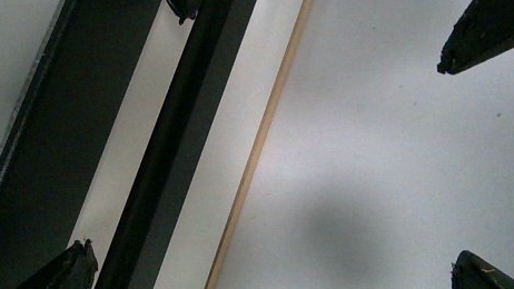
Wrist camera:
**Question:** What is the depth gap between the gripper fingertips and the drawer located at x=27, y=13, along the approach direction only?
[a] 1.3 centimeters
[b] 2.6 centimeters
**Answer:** a

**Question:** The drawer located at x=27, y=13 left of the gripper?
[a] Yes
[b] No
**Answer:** a

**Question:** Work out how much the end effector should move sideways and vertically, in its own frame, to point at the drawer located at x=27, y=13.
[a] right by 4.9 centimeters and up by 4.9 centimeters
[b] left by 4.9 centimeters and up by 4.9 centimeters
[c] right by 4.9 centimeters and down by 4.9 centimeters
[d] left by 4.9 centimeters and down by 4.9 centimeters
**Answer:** b

